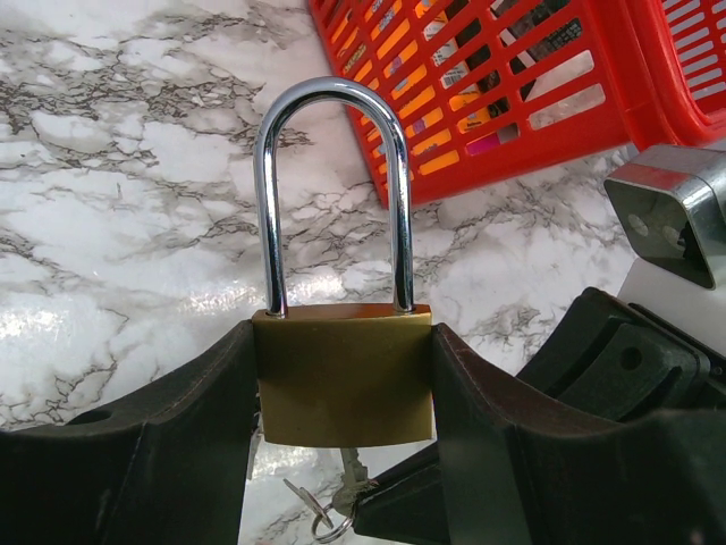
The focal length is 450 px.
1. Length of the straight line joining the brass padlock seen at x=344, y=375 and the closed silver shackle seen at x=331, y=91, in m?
roughly 0.084 m
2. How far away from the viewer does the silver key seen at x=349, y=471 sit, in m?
roughly 0.162 m
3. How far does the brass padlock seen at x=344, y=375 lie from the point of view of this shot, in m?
roughly 0.140 m
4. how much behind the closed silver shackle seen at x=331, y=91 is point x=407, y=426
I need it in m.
roughly 0.021 m
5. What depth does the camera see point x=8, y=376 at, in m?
roughly 0.232 m
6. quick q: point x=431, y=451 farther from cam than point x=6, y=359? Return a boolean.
false
